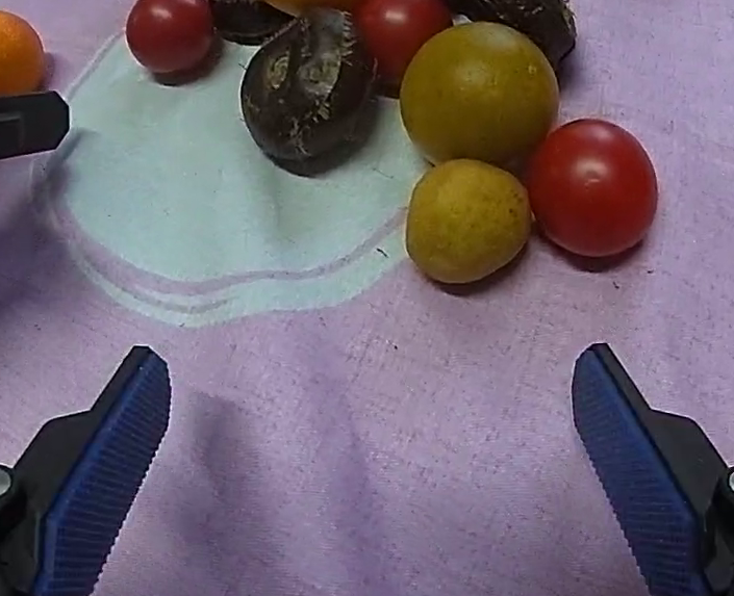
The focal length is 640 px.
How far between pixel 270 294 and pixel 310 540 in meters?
0.060

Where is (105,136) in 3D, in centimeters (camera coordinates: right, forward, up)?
(-8.7, 19.5, 5.1)

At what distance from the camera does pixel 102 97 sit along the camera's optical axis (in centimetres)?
20.6

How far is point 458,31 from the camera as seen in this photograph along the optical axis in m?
0.143

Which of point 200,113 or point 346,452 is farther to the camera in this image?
point 200,113

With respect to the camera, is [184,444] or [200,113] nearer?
[184,444]

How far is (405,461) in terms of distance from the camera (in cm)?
13.0

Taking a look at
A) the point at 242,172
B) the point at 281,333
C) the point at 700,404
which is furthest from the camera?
the point at 242,172

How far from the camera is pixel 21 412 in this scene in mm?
150

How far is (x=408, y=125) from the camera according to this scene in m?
0.153

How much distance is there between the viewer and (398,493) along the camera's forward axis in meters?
0.127

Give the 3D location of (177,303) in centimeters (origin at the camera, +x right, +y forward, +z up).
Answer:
(-4.8, 15.8, -0.2)

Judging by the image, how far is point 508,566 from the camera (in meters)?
0.116

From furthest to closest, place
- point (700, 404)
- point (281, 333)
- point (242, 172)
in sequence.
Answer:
point (242, 172)
point (281, 333)
point (700, 404)

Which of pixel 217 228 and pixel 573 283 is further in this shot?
pixel 217 228

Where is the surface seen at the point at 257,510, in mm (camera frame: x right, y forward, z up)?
(-23, 129, -45)

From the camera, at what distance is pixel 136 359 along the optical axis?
0.110 m

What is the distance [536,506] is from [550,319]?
0.042m

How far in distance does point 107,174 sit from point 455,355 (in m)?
0.120

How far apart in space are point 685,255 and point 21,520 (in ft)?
0.466

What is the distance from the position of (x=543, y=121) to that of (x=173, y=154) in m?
0.110

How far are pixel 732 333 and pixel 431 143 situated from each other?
3.30 inches

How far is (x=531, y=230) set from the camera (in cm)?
14.9
